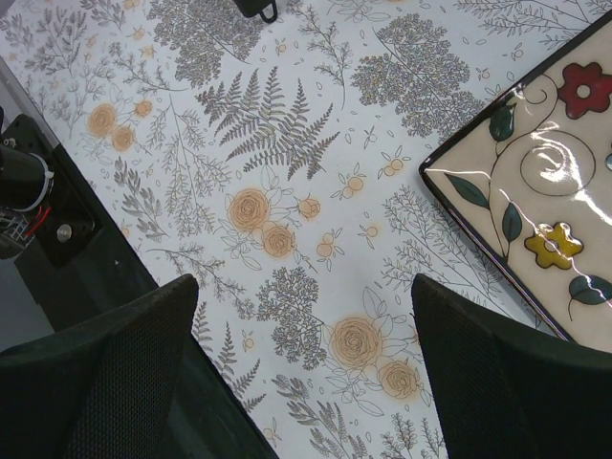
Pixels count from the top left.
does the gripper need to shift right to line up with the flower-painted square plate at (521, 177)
yes
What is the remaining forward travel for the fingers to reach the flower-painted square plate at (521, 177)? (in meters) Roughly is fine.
0.12 meters
